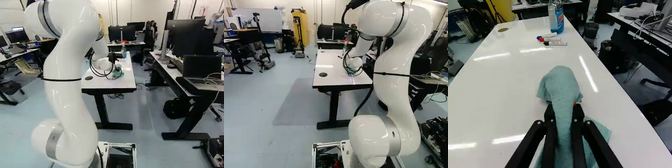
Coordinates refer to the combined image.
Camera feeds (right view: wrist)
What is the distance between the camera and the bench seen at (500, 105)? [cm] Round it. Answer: The camera is 23 cm from the bench seen at (500, 105).
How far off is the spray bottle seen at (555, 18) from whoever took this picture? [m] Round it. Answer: Depth: 0.45 m.
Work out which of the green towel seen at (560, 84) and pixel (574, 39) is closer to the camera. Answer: Pretty sure it's the green towel seen at (560, 84).
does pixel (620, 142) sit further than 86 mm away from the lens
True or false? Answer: True
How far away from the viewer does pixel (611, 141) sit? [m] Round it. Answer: 0.17 m, roughly.
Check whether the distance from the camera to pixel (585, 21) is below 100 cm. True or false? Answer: False
